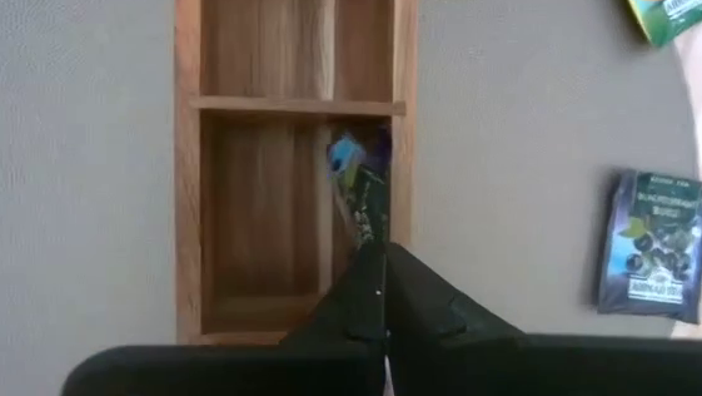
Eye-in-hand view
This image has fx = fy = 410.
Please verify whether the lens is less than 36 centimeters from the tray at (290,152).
yes

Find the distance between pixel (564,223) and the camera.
20.9 centimeters

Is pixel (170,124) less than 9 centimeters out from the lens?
no

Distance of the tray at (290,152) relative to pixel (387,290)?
10.2 centimeters

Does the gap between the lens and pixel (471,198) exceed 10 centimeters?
yes

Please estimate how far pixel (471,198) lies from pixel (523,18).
9.1 centimeters

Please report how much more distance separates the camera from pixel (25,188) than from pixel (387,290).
7.8 centimeters

